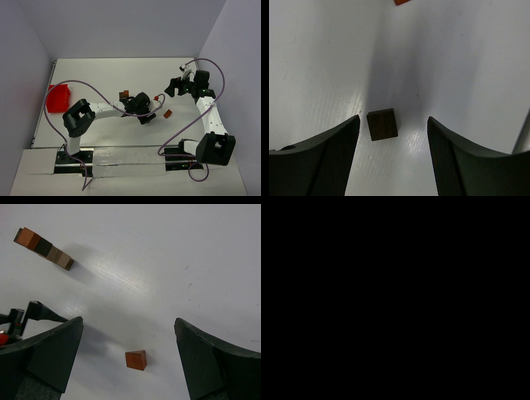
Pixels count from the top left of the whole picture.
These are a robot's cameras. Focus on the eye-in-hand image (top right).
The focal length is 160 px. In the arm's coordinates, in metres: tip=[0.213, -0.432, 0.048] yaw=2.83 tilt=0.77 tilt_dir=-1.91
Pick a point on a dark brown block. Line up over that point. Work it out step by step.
Dark brown block: pixel (382, 124)
Where the gripper would land: (392, 113)
Gap right in the image ≈ -0.011 m
Gap up in the image ≈ -0.013 m
Image right, in the arm's axes = (cos(yaw), sin(yaw)) = (cos(2.83), sin(2.83)) = (-0.952, 0.307)
Image up, in the arm's axes = (-sin(yaw), cos(yaw)) = (-0.307, -0.952)
Move = gap right × image right + gap up × image up = -0.011 × (-0.952, 0.307) + (-0.013) × (-0.307, -0.952) = (0.014, 0.009) m
New position = tip + move = (0.213, -0.432) + (0.014, 0.009) = (0.227, -0.423) m
Distance to move = √(0.014² + 0.009²) = 0.017 m
Lined up to begin with (within 0.02 m)? 0.017 < 0.02, so yes
